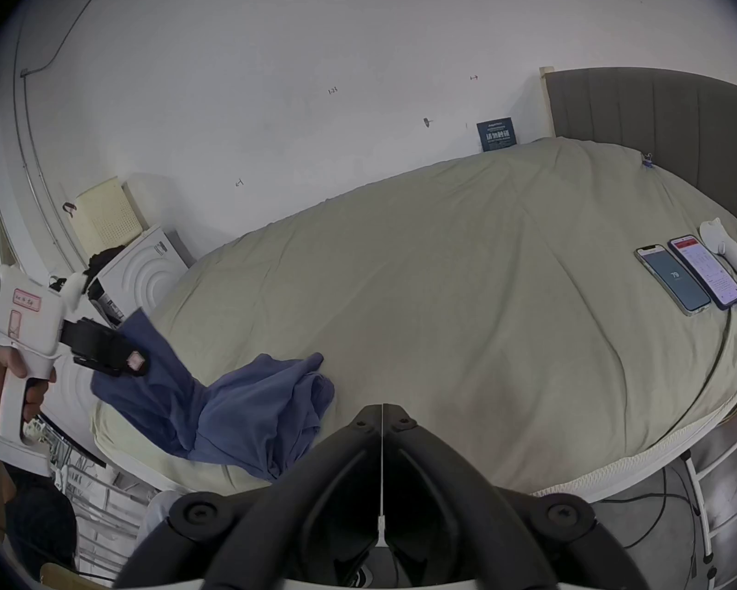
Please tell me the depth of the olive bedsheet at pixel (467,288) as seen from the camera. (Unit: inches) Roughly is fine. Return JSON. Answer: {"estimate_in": 14}
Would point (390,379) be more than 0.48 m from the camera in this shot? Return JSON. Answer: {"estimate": false}
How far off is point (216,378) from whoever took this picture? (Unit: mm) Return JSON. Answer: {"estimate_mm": 410}
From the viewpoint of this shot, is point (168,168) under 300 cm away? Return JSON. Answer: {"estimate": true}
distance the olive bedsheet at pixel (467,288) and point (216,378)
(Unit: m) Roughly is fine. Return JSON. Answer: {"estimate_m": 0.45}
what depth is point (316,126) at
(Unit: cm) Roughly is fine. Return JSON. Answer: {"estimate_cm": 102}
